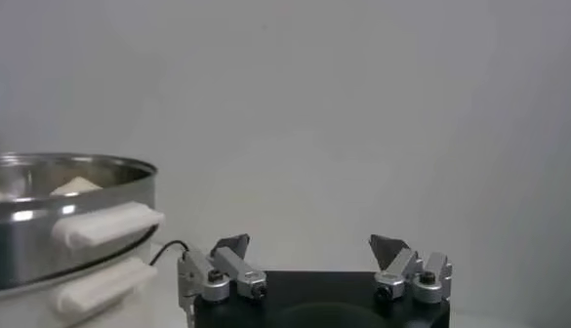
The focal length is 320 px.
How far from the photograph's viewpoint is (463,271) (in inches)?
20.24

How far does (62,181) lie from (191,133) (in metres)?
0.244

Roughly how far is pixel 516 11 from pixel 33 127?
104.5 cm

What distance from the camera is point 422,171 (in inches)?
20.52

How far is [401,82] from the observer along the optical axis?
0.517 m

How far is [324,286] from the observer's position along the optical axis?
0.154 meters

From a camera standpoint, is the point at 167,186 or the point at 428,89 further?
the point at 167,186

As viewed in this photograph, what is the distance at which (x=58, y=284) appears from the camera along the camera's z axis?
28.1cm

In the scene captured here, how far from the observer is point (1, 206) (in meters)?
0.251

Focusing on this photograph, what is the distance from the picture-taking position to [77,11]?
73.9 cm

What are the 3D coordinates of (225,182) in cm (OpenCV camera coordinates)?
(-11.9, 3.6, 65.4)

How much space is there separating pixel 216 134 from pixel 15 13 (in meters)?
0.619

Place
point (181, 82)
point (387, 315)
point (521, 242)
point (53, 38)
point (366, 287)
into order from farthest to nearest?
point (53, 38) → point (181, 82) → point (521, 242) → point (366, 287) → point (387, 315)

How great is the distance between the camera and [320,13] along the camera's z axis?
555 millimetres

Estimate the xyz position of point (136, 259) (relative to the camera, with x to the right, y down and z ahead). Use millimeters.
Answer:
(-159, 101, 347)

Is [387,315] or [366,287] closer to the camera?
[387,315]

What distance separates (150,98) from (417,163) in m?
0.550

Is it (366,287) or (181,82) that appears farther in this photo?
(181,82)

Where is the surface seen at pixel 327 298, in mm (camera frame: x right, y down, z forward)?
(19, 60, 144)

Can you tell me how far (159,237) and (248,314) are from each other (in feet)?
2.147

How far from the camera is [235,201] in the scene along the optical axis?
649 mm

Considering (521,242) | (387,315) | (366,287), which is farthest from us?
(521,242)

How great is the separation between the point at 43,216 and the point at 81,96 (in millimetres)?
603
